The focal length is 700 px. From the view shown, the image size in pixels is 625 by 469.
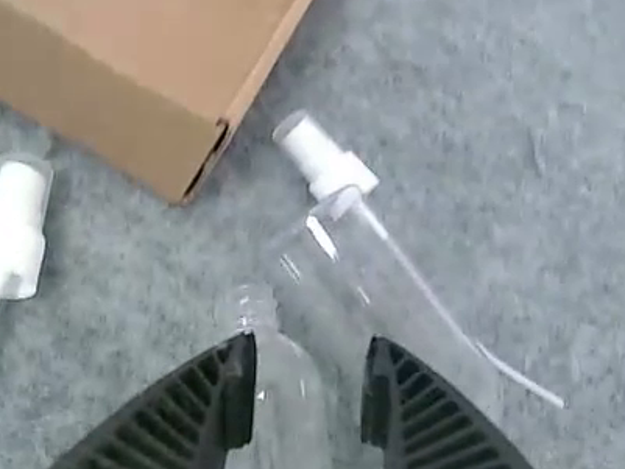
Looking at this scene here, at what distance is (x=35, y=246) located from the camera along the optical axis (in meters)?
0.21

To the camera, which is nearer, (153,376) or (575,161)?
(153,376)

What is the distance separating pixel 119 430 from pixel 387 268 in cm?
17.6

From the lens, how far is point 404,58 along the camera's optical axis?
0.32m

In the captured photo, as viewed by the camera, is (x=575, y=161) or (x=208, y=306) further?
(x=575, y=161)

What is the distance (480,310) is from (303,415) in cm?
8.8

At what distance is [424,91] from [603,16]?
0.15m

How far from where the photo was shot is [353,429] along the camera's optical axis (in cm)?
23.8

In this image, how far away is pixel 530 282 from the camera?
0.957 ft

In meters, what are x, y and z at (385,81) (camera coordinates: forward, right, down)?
(0.312, 0.033, -0.068)

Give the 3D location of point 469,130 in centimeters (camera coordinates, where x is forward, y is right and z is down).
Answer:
(31.8, 7.2, -4.8)

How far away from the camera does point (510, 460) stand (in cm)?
9.8

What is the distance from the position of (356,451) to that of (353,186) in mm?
96

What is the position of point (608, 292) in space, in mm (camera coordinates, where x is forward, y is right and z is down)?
(305, 129, 25)

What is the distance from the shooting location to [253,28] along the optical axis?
0.30m

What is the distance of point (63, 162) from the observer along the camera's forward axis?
0.790ft

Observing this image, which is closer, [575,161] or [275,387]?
[275,387]

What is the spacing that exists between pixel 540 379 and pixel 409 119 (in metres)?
0.12

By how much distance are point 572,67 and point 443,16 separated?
3.04 inches

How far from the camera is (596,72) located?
0.37 metres

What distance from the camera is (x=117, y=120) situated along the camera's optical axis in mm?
225
